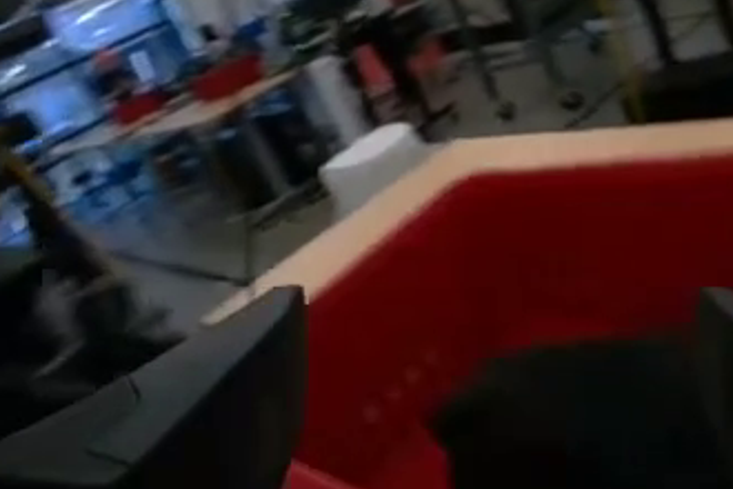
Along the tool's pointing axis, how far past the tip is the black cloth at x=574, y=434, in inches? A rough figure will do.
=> around 12 in
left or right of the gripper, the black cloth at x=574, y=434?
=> right
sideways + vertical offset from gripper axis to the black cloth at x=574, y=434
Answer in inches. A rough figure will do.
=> 3 in right, then 11 in down
